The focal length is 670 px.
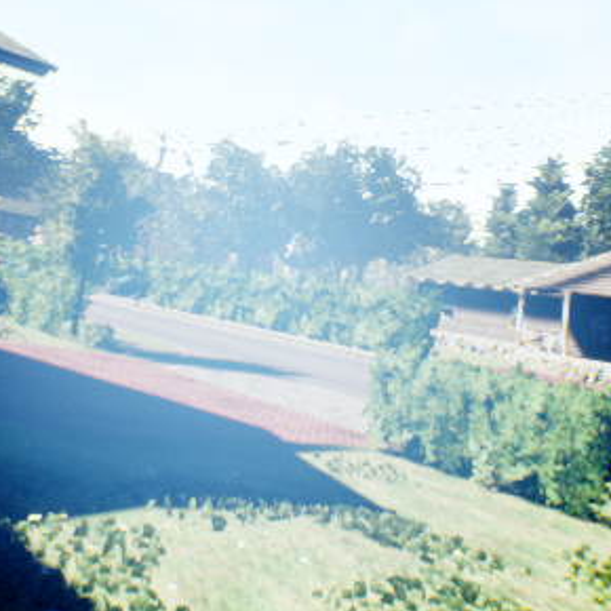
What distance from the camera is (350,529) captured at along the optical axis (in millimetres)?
6841

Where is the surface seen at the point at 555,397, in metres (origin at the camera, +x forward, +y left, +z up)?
(11.00, -3.75, -1.27)

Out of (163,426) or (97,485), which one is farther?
(163,426)

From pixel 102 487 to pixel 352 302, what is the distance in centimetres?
2915

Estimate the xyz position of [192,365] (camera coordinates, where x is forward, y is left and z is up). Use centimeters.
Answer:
(2041, 340, -162)

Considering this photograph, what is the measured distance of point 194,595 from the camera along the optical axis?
464cm

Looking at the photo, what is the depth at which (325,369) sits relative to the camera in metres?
24.6

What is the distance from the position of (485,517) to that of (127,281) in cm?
4748

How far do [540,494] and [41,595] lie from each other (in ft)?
31.1

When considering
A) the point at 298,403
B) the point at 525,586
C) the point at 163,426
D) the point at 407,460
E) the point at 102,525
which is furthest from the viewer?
the point at 298,403

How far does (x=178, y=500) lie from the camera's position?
6.35 metres

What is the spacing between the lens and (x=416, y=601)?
5193 millimetres

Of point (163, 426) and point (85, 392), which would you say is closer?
point (163, 426)

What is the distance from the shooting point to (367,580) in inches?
212

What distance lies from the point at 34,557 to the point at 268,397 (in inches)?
490

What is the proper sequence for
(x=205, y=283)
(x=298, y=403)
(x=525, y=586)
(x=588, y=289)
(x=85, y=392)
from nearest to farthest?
(x=525, y=586), (x=85, y=392), (x=298, y=403), (x=588, y=289), (x=205, y=283)

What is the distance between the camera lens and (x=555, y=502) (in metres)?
10.9

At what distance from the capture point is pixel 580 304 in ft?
139

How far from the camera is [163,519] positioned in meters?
5.82

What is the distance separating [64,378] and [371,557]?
894 centimetres

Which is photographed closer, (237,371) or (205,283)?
(237,371)

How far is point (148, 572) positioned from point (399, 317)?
29237 mm

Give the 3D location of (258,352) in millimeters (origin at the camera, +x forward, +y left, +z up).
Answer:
(26914, 1936, -1632)
